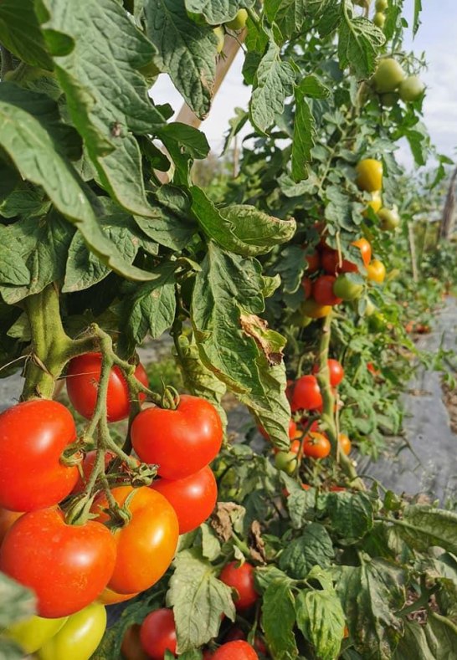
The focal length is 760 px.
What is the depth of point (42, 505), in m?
0.474
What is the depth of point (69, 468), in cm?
48.3
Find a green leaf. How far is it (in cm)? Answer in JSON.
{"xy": [240, 338], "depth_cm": 52.1}
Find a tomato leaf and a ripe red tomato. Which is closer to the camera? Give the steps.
Tomato leaf: at (197, 600), depth ≈ 80.5 cm
Ripe red tomato: at (141, 538), depth ≈ 49.7 cm
Comparison: 49.7 < 80.5
Closer: ripe red tomato
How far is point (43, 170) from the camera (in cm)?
36.9
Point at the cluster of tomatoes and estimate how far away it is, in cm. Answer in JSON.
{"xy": [306, 424], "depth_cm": 119.9}
